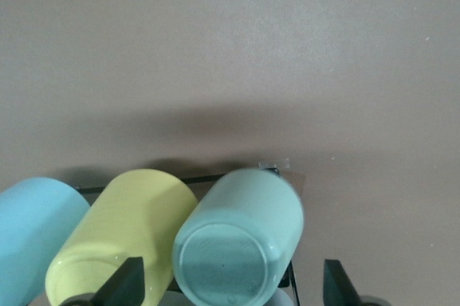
The camera sees the mint cup near x=237, y=251 at a depth of 6 inches.
